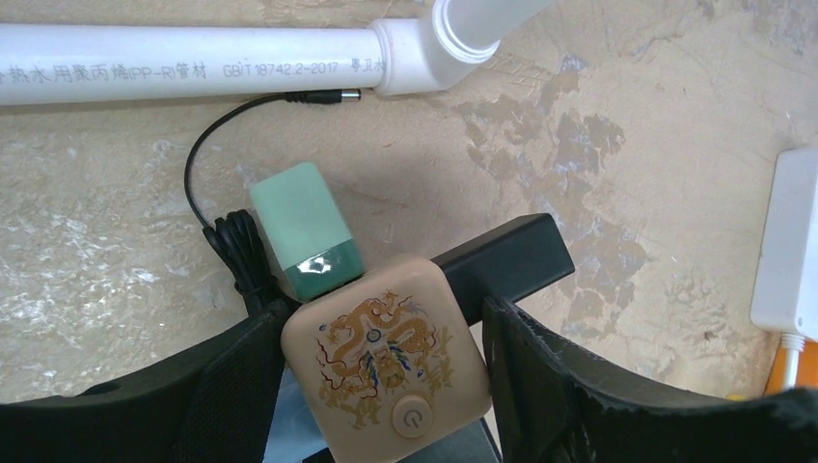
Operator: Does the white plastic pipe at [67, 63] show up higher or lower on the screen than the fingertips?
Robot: Higher.
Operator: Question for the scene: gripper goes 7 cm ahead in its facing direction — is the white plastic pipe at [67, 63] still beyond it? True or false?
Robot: False.
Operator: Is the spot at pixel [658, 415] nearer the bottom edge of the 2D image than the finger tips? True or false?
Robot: True.
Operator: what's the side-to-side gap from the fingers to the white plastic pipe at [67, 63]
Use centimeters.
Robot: 10.8 left
